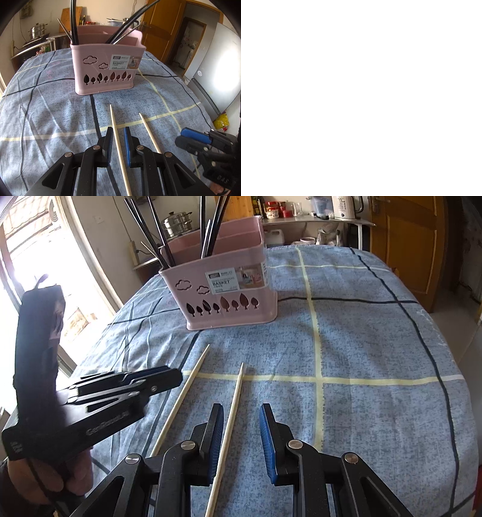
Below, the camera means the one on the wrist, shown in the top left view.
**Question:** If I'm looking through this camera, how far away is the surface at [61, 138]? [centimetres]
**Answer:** 12.1 centimetres

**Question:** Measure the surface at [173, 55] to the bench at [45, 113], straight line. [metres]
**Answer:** 3.501 metres

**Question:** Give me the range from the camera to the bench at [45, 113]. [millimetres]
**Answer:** 140 millimetres

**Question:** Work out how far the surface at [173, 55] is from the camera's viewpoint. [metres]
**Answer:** 2.432 metres

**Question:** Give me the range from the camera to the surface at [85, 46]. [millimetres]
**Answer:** 117 millimetres

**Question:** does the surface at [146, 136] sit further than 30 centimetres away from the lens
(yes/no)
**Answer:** no

